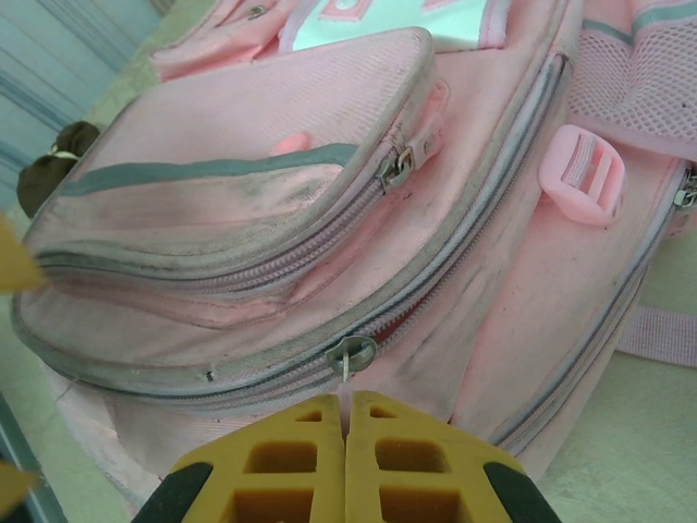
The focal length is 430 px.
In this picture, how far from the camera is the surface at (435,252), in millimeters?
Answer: Roughly 133 mm.
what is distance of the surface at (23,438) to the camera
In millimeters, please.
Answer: Close to 359 mm.
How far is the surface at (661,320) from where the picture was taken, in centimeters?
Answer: 21.2 cm, roughly.
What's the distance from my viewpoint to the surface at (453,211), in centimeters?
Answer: Its depth is about 13.7 cm.
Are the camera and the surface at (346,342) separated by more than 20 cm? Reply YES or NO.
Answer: NO
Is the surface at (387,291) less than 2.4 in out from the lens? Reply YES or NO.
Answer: NO
